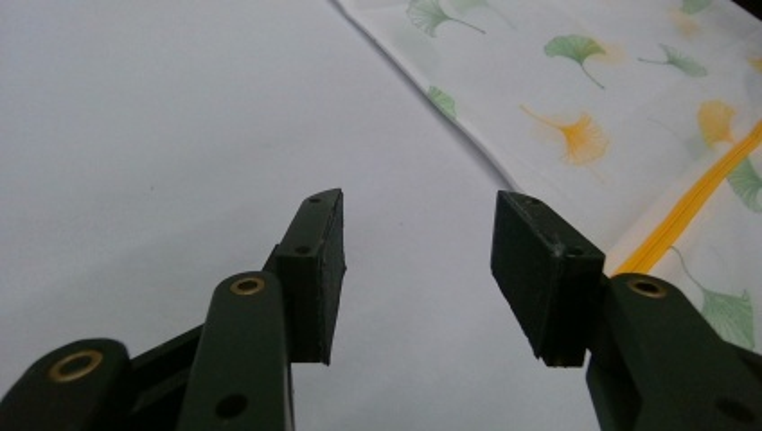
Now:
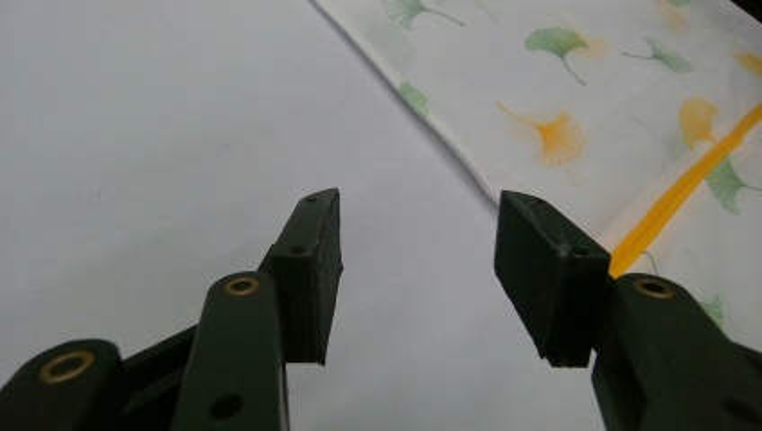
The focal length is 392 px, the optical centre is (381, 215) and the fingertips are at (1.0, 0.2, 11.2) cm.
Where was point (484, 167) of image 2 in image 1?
[513, 166]
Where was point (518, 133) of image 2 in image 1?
[542, 134]
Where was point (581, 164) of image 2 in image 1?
[605, 163]
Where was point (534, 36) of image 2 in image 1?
[553, 43]
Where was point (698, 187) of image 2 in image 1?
[720, 186]
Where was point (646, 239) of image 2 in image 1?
[672, 235]
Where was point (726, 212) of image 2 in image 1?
[749, 210]
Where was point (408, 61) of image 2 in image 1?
[435, 66]
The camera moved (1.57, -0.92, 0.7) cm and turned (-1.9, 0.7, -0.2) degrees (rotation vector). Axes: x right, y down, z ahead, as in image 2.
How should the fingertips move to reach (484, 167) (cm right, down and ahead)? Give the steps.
Match in image 1: (513, 166)
Lens distortion: small
Without the rotation = (513, 166) rotated by (1.9, -0.7, 0.2) degrees = (508, 153)
Shift in x = 508 - 484 = 24 px
Pixels from centre = 508 - 381 = 127 px
Depth = (focal length * move right - pixels from centre * move ahead) / shift = (392 * 1.57 - 127 * 0.7) / 24 = (615.44 - 88.9) / 24 = 526.54 / 24 = 21.9 cm
Right of the camera = (x - centre x) * depth / focal length = (484 - 381) * 21.9 / 392 = 5.8 cm
Down from the camera = (y - centre y) * depth / focal length = (167 - 215) * 21.9 / 392 = -2.7 cm
From the fingertips = (right, down, depth) - fingertips = (5.8, -2.7, 21.9) - (1.0, 0.2, 11.2) = (4.8, -2.9, 10.7) cm
Is that point where the fingertips would close? no
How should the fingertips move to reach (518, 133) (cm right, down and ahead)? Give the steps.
Match in image 1: (542, 134)
Lens distortion: small
Without the rotation = (542, 134) rotated by (1.9, -0.7, 0.2) degrees = (538, 121)
Shift in x = 538 - 518 = 20 px
Pixels from centre = 538 - 381 = 157 px
Depth = (focal length * move right - pixels from centre * move ahead) / shift = (392 * 1.57 - 157 * 0.7) / 20 = (615.44 - 109.9) / 20 = 505.54 / 20 = 25.3 cm
Right of the camera = (x - centre x) * depth / focal length = (518 - 381) * 25.3 / 392 = 8.8 cm
Down from the camera = (y - centre y) * depth / focal length = (133 - 215) * 25.3 / 392 = -5.3 cm
From the fingertips = (right, down, depth) - fingertips = (8.8, -5.3, 25.3) - (1.0, 0.2, 11.2) = (7.8, -5.5, 14.1) cm
Is that point where the fingertips would close? no
